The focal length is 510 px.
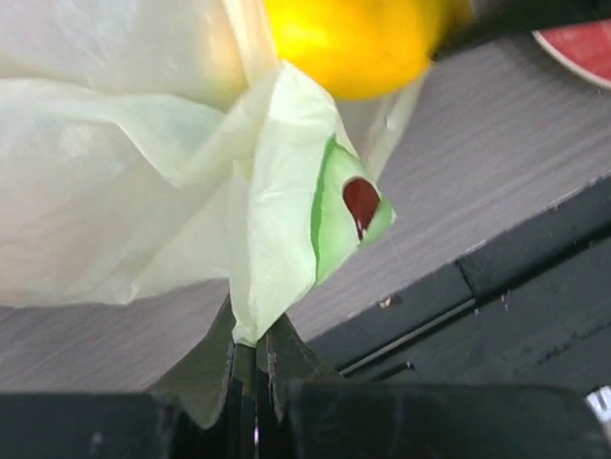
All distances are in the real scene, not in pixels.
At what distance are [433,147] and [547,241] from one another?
121 mm

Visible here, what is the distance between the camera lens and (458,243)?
1.282 feet

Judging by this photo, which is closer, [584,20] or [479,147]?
[584,20]

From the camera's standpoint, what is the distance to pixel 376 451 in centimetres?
3.2

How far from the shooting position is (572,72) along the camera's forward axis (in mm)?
393

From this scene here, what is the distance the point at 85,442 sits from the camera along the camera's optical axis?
31 mm

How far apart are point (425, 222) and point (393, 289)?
0.06 meters

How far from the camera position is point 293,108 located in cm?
13.6

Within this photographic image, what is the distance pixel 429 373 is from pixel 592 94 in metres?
0.24

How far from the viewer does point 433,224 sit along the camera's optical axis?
38.8 centimetres

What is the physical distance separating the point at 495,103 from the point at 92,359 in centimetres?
35.4

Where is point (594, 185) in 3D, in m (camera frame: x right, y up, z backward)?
(0.223, 0.034, -0.411)

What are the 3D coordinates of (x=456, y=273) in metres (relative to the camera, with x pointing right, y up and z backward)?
(0.117, -0.035, -0.407)

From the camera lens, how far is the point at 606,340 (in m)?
0.40

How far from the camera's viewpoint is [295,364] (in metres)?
0.09

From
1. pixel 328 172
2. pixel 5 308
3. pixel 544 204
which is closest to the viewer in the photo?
pixel 328 172

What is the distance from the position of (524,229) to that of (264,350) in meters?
0.36

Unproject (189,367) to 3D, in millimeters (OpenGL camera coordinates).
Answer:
(-21, -24, -89)

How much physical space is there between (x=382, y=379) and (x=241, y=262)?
0.985ft

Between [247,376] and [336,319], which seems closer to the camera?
[247,376]

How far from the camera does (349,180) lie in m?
0.15

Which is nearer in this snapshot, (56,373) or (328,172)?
(328,172)

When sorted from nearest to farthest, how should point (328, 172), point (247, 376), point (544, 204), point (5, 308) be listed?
point (247, 376) → point (328, 172) → point (5, 308) → point (544, 204)
